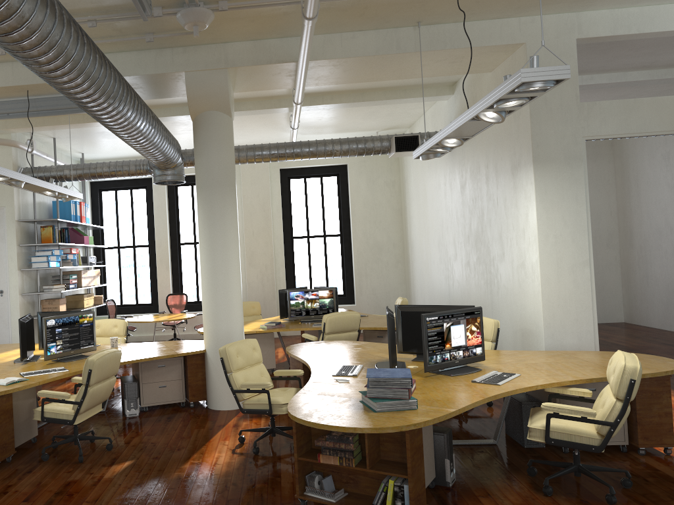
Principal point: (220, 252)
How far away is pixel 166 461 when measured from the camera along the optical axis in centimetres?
546

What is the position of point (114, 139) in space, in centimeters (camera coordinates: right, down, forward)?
(-218, -231, 1196)

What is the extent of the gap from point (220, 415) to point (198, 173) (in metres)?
2.99

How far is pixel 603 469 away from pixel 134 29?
5.94 metres

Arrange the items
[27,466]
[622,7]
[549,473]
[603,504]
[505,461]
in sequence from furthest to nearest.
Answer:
[622,7] → [27,466] → [505,461] → [549,473] → [603,504]

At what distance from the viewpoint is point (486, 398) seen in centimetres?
429

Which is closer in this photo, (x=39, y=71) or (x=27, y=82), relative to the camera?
(x=39, y=71)

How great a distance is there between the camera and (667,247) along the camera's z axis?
11446mm

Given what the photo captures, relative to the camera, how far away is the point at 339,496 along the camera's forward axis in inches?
166

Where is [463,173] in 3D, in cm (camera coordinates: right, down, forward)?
(376, -122, 904)

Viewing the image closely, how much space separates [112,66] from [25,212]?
6282 millimetres

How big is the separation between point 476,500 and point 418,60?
5.02 meters

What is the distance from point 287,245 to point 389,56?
7412mm

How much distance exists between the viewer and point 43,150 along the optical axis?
1200 centimetres

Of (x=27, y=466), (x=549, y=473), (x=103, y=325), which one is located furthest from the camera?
(x=103, y=325)

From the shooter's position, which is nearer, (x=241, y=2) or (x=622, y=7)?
(x=241, y=2)

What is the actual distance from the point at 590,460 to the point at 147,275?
1627 centimetres

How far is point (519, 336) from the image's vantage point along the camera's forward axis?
23.7 ft

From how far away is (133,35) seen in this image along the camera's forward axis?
21.6ft

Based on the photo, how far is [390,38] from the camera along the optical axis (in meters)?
6.77

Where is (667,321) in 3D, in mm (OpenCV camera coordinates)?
(8849, 1376, 11563)

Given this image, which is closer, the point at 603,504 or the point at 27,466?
the point at 603,504

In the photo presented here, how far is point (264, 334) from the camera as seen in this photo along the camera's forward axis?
935cm
